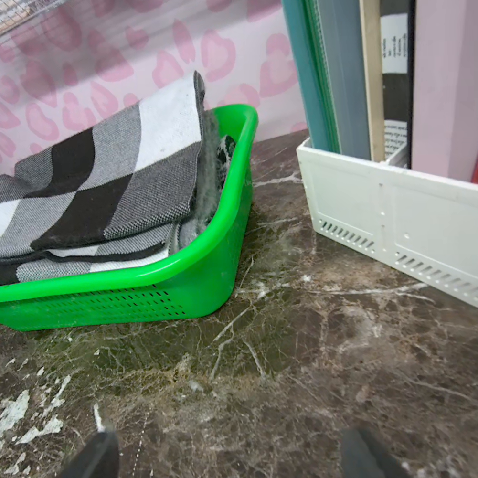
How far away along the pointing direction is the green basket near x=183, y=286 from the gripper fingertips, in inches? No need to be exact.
Around 6 inches to go.
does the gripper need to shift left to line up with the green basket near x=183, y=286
Yes.
